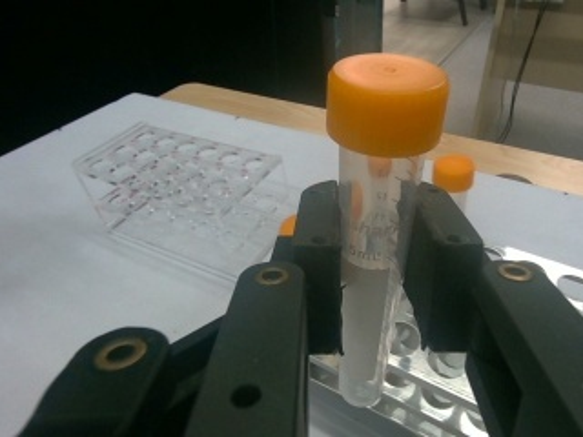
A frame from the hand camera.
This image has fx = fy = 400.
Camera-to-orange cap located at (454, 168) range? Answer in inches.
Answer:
~7.8 inches
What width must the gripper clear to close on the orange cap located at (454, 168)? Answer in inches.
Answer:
~0.7 inches
